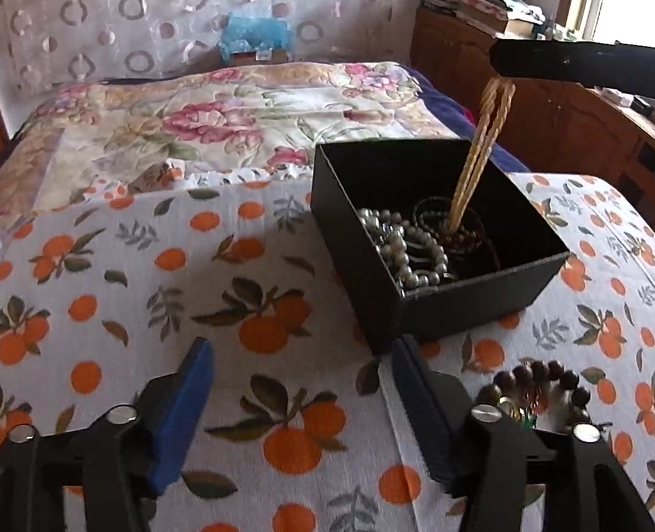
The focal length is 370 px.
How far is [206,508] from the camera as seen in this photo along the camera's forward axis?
13.2 cm

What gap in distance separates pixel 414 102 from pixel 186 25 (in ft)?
4.085

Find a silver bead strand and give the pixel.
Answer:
(400, 245)

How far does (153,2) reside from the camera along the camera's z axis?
4.219 feet

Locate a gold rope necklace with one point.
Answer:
[480,151]

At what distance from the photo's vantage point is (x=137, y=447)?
0.218ft

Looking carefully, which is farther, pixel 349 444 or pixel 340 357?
pixel 340 357

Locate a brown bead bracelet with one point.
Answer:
(536, 390)

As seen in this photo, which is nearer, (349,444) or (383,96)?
(349,444)

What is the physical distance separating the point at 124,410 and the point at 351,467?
11.8cm

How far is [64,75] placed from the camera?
4.421 feet

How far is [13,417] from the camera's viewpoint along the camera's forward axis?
133 mm

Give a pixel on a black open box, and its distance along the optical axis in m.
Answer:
(477, 287), 0.166 m

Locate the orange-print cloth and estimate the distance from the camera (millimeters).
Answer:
(140, 299), 199 millimeters

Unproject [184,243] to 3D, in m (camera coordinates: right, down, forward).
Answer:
(-0.096, -0.015, 0.232)

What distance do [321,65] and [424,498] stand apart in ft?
4.452

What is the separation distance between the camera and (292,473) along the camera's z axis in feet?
0.490

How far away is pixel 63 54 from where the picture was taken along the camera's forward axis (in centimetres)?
126.2

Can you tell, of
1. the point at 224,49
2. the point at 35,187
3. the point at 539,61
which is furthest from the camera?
the point at 224,49

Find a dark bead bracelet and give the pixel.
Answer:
(462, 231)

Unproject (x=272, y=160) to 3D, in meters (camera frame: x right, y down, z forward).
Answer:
(-0.122, -0.236, 0.789)

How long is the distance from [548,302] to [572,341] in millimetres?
36

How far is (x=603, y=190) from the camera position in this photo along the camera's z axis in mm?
365
